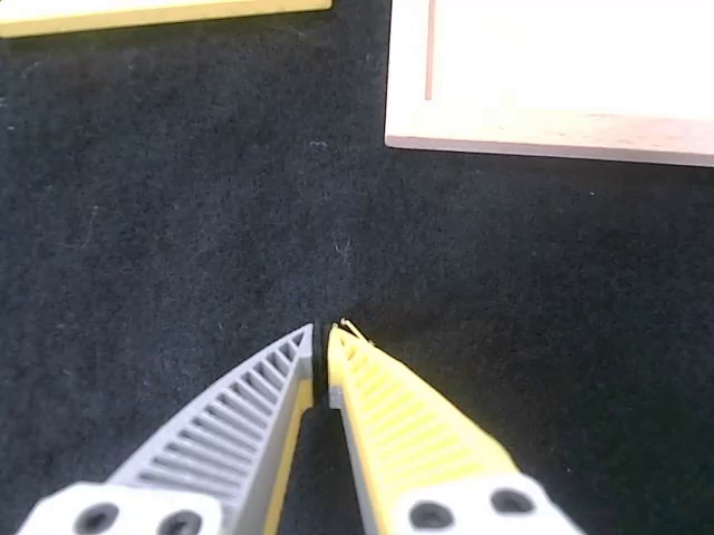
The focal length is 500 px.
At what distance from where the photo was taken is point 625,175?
143 mm

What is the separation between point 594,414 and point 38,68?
7.42 inches

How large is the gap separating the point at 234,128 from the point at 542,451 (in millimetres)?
124

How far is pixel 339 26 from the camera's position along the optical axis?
150 mm

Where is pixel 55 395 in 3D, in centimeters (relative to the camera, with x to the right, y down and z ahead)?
(-8.3, 3.5, 13.9)

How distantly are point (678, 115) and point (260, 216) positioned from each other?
0.402ft

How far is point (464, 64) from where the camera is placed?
0.482 ft

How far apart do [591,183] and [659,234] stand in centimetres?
2.3

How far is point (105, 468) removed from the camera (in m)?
0.14

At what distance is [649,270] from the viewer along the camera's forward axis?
0.461 feet

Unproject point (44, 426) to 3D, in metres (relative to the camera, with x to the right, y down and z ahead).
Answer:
(-0.085, 0.043, 0.138)

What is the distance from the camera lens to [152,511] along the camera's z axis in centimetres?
7.0

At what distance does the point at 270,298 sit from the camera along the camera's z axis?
0.14 m

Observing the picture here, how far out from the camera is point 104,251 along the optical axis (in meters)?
0.14

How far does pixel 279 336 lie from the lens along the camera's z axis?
0.456ft

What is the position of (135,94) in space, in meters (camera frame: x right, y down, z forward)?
(-0.065, -0.052, 0.149)

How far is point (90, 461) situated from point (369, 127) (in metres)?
0.12

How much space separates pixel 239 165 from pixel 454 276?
69 mm
